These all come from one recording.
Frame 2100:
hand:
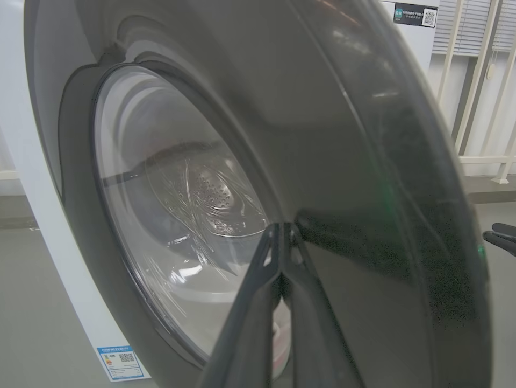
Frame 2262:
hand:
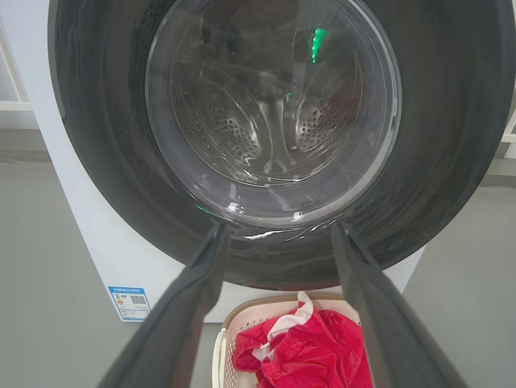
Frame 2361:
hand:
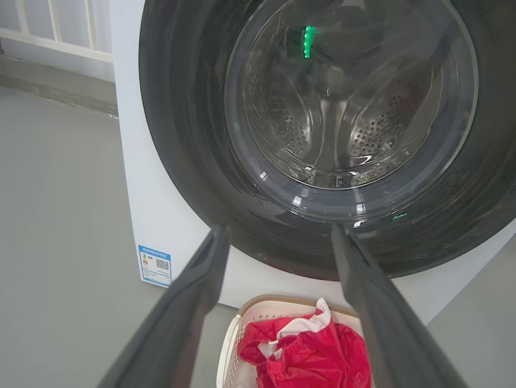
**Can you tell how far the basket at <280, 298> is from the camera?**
The distance between the camera and the basket at <280, 298> comes out to 484 mm.

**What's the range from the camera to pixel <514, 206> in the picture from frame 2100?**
The distance from the camera to pixel <514, 206> in the picture from frame 2100 is 1282 mm.

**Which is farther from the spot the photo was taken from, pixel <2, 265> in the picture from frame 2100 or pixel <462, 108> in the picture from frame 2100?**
Between pixel <2, 265> in the picture from frame 2100 and pixel <462, 108> in the picture from frame 2100, the object deeper in the scene is pixel <462, 108> in the picture from frame 2100.

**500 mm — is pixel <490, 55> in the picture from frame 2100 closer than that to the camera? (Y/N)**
N

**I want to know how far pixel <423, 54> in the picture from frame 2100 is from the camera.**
Pixel <423, 54> in the picture from frame 2100 sits 356 mm from the camera.

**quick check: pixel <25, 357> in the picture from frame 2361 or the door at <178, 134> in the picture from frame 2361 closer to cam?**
Depth-wise, of pixel <25, 357> in the picture from frame 2361 and the door at <178, 134> in the picture from frame 2361, the nearer is the door at <178, 134> in the picture from frame 2361.

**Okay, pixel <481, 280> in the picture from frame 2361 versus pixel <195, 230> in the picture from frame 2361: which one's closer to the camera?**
Between pixel <481, 280> in the picture from frame 2361 and pixel <195, 230> in the picture from frame 2361, the one closer to the camera is pixel <195, 230> in the picture from frame 2361.

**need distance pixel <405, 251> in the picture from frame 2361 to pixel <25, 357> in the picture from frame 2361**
Taking depth into account, pixel <405, 251> in the picture from frame 2361 and pixel <25, 357> in the picture from frame 2361 are 660 mm apart.

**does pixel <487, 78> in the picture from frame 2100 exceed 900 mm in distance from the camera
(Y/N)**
Y

